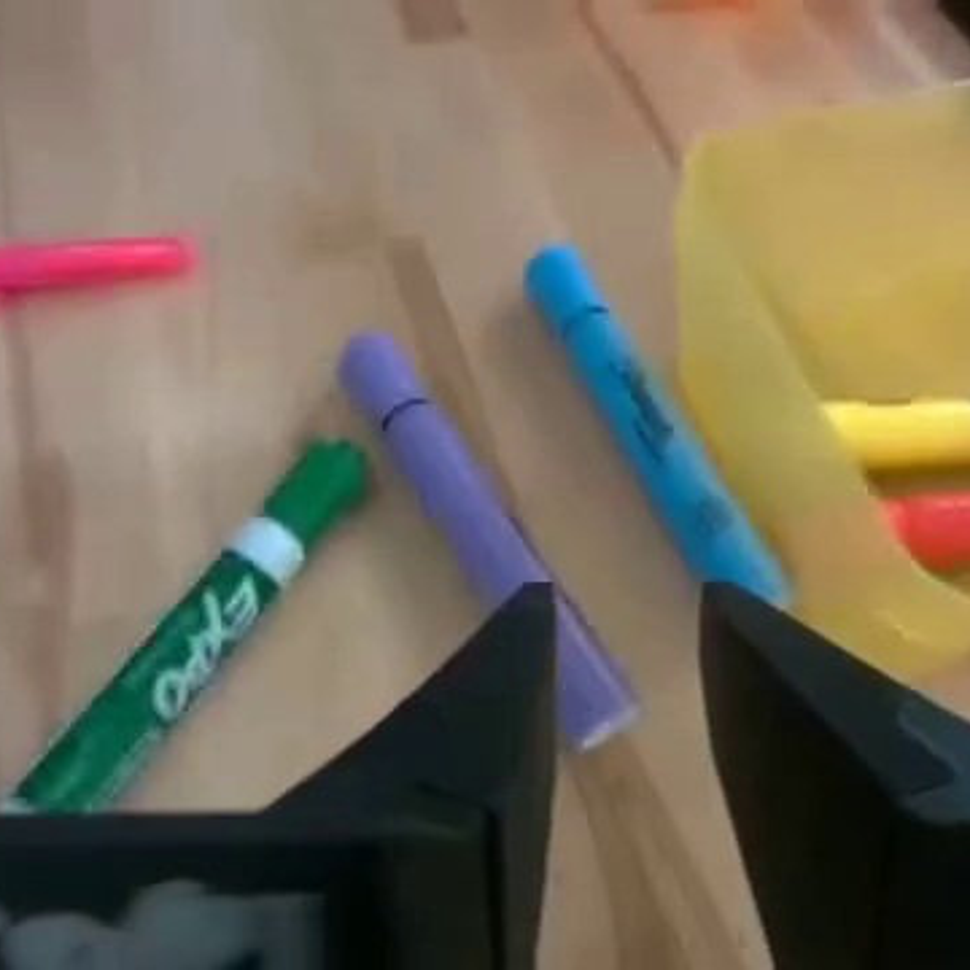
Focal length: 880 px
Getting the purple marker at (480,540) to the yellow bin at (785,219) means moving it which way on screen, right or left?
right
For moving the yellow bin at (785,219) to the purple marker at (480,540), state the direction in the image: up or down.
down
